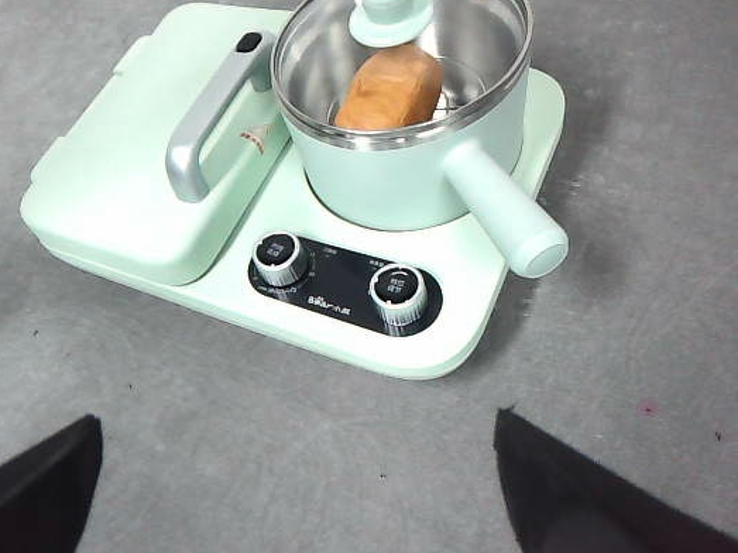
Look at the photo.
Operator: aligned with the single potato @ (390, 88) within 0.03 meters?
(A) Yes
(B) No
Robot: B
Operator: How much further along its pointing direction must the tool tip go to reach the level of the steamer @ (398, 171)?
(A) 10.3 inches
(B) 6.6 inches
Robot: A
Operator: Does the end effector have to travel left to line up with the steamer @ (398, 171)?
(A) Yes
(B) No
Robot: B
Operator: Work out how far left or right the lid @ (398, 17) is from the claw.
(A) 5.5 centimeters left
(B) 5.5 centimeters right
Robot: B
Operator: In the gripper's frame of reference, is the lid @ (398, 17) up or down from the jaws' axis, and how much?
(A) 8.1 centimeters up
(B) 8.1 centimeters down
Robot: A
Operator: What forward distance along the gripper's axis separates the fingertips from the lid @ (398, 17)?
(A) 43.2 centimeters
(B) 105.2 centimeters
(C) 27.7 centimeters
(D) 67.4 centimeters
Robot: C
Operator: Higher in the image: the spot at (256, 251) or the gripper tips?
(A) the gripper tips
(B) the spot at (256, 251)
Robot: B
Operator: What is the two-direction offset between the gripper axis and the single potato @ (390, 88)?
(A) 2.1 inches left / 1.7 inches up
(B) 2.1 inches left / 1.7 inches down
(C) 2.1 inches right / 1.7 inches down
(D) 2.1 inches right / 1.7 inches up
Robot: D
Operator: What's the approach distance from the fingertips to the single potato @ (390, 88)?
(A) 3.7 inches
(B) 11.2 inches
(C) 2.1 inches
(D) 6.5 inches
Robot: B
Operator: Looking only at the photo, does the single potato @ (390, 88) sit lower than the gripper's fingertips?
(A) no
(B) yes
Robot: A
